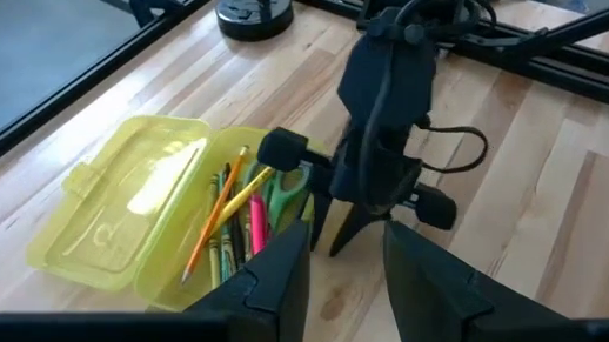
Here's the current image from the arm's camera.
spatial distance the green-handled scissors located at <281, 195> to the point at <335, 29> (inches) = 13.5
depth of the point at <335, 29> (inches) = 24.4
the green-handled scissors located at <281, 195> depth estimate (inches) = 16.0
camera depth of the point at <165, 72> (inches) = 23.4
line length the point at <165, 72> to the point at <490, 171> (inches) = 19.1
less depth (the point at <292, 302> vs the point at <546, 141>) = point at <292, 302>
camera range to the point at <421, 100> (inches) = 9.4
